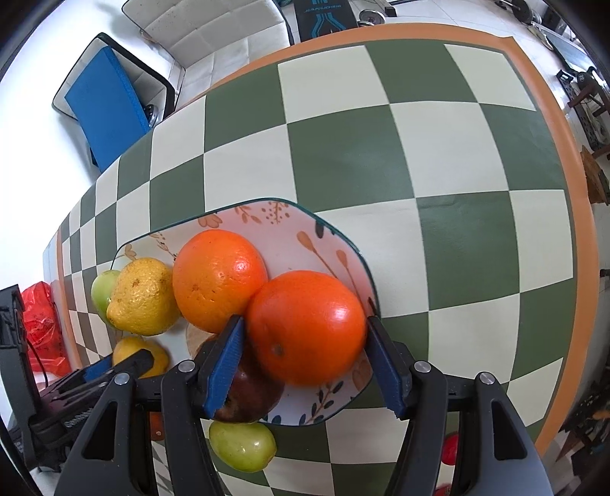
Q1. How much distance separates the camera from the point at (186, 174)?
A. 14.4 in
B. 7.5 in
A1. B. 7.5 in

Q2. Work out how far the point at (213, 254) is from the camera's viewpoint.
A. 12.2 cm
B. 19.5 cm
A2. A. 12.2 cm

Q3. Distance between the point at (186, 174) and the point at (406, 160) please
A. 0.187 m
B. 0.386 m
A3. A. 0.187 m

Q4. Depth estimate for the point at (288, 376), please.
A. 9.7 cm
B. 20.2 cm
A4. A. 9.7 cm

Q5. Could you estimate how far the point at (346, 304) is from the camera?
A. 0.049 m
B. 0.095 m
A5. B. 0.095 m

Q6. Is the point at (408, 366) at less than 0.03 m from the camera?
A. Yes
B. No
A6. B. No

